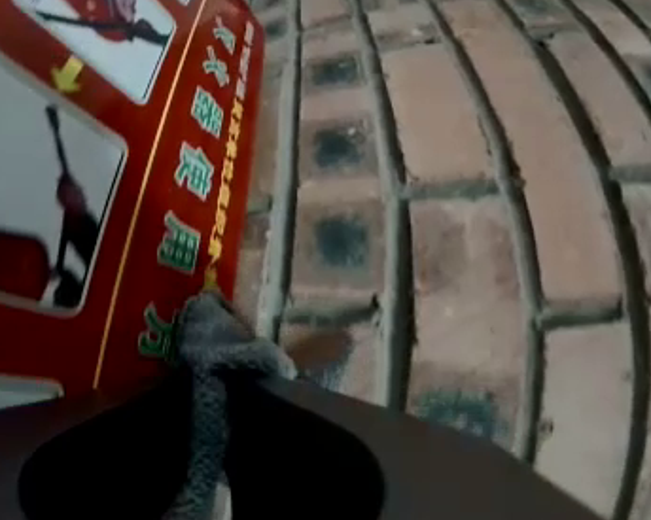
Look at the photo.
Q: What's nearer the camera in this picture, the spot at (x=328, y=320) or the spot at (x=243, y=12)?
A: Going with the spot at (x=328, y=320).
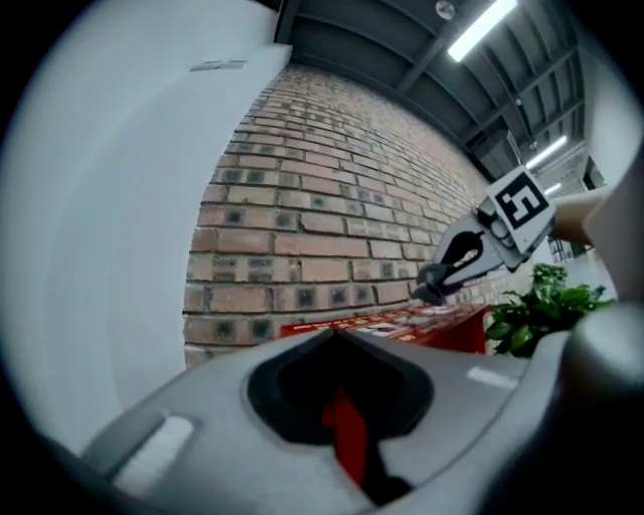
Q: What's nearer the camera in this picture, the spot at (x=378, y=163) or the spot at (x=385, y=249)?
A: Going with the spot at (x=385, y=249).
